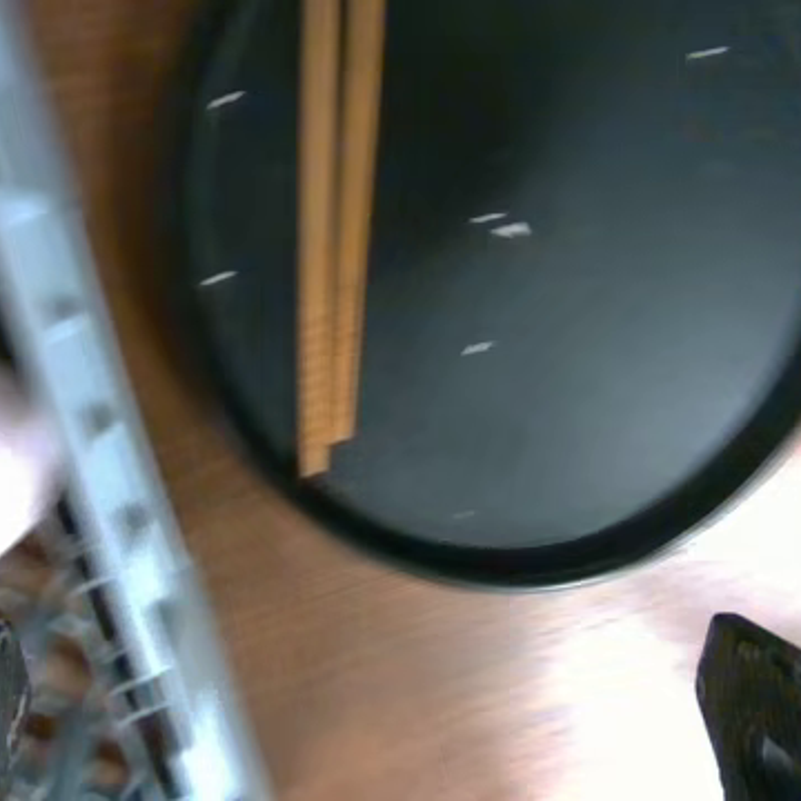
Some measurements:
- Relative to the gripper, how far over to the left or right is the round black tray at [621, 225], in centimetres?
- right by 12.4 centimetres
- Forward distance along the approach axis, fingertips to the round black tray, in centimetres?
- 28.4 centimetres
